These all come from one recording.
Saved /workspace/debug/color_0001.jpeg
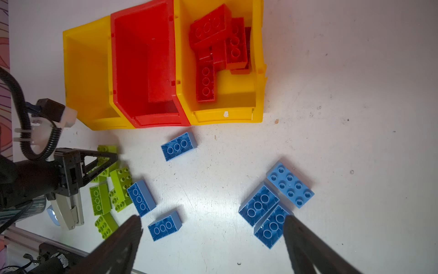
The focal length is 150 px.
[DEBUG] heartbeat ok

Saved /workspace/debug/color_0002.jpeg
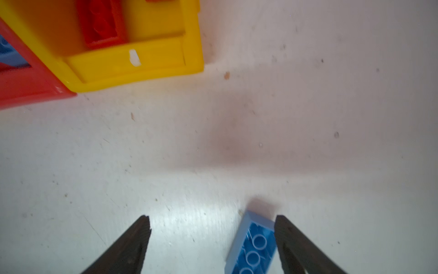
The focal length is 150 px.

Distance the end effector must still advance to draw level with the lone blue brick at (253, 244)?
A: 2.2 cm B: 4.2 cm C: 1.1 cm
A

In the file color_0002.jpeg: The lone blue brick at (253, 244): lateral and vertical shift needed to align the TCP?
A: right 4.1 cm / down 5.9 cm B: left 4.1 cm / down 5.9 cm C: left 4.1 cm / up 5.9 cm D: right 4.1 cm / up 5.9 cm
A

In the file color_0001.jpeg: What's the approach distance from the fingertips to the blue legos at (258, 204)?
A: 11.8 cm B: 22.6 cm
A

